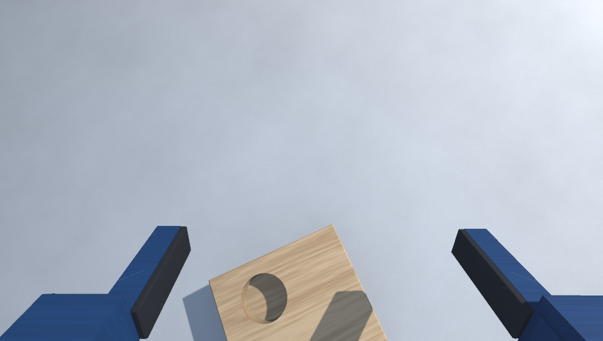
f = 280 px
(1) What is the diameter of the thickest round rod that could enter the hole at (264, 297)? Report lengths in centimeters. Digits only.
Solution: 2
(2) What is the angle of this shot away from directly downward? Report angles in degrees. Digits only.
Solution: 19
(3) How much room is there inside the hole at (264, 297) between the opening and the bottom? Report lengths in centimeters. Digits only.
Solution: 1
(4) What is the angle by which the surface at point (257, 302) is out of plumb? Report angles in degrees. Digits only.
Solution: 90
